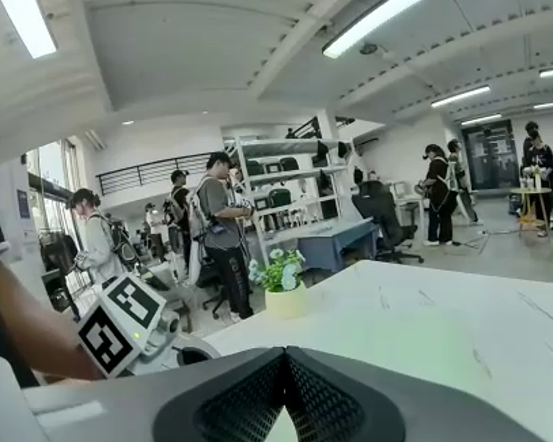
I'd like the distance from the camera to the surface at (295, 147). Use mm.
The depth is 2960 mm.
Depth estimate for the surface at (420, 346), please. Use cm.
That's 28 cm.
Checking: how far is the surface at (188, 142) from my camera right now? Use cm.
Roughly 802 cm.
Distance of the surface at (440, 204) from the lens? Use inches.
It's 100 in away.
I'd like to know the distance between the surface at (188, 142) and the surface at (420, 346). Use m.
They're about 9.33 m apart.
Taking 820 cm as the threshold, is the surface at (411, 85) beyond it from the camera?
No
